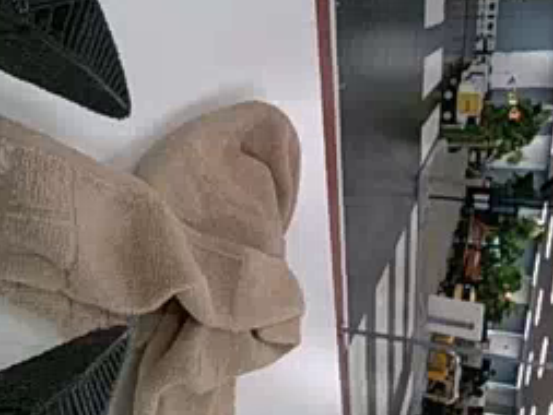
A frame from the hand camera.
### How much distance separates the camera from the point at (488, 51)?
13.73 m

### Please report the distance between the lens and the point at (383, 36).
4.17 m

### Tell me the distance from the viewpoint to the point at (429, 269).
8.35 m

